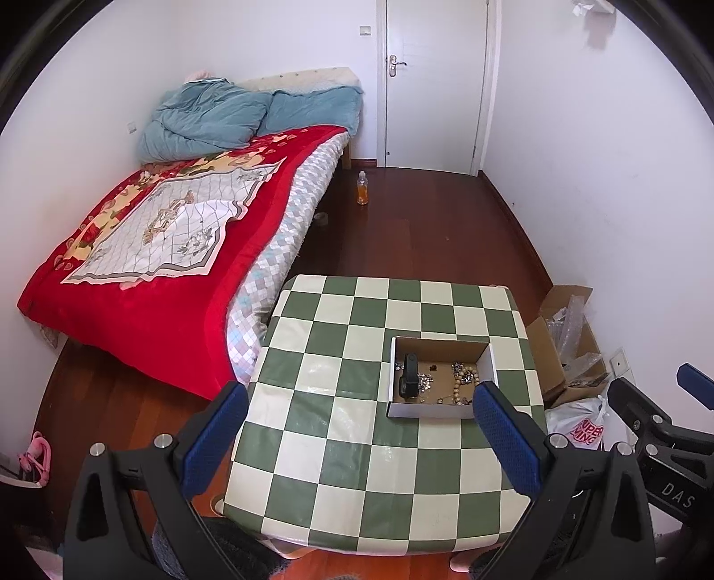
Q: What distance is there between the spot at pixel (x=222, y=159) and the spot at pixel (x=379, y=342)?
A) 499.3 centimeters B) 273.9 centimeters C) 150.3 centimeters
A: C
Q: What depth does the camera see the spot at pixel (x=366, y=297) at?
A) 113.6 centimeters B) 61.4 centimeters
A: B
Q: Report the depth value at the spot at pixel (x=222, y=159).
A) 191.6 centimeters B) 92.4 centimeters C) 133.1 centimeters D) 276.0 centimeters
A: C
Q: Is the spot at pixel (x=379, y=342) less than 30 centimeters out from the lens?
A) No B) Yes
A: A
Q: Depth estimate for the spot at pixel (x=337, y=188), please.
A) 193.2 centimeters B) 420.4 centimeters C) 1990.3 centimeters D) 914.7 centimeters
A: A
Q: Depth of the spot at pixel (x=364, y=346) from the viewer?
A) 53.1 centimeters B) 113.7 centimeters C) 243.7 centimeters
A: A
